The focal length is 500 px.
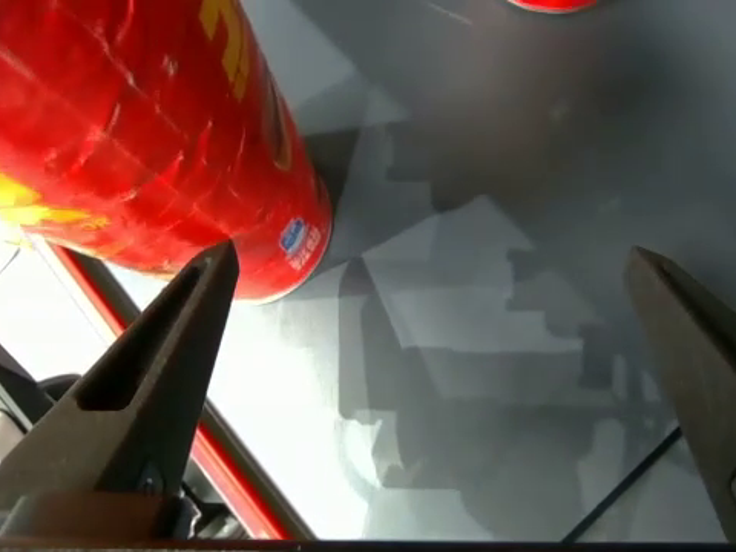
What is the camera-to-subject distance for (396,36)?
23.3cm

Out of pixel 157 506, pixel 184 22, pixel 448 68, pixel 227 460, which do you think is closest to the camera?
pixel 157 506

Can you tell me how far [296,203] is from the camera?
165 millimetres

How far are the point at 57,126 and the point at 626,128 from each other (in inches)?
8.68

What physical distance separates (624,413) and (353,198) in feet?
0.467

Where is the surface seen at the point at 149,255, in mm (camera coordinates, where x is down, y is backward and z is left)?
(-5, -129, 55)

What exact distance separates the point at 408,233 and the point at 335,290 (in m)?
0.039

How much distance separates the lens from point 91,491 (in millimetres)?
64

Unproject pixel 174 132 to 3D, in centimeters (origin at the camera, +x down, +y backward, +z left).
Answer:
(-2.7, -9.6, 3.6)

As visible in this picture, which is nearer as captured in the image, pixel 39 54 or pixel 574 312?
pixel 39 54

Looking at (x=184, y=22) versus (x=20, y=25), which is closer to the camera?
(x=20, y=25)

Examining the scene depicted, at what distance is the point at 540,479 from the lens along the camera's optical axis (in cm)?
19.1

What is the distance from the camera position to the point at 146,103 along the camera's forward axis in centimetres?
8.7

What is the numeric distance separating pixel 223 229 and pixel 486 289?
0.379 feet

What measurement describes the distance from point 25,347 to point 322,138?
0.302 metres

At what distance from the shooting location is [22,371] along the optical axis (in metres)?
0.384

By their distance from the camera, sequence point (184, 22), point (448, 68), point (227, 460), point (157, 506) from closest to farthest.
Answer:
point (157, 506) → point (184, 22) → point (227, 460) → point (448, 68)

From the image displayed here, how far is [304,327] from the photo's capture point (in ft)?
0.679

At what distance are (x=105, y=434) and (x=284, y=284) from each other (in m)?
0.126

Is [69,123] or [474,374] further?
[474,374]

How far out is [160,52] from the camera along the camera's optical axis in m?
0.085

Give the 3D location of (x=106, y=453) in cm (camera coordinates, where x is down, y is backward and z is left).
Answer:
(2.4, -6.9, 3.5)

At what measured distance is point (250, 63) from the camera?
114mm
